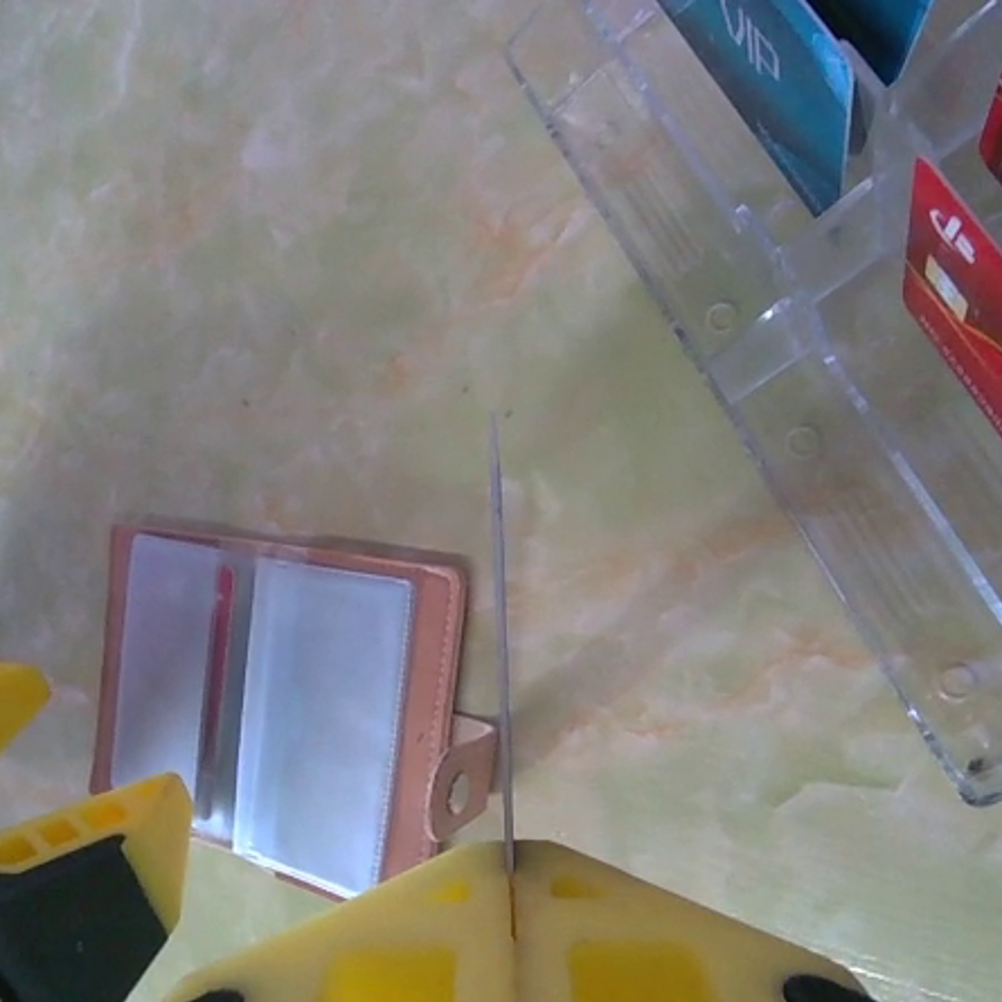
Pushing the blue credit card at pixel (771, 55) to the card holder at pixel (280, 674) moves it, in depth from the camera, farther
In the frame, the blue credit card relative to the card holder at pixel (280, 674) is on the right.
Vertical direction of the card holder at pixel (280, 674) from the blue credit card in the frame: down
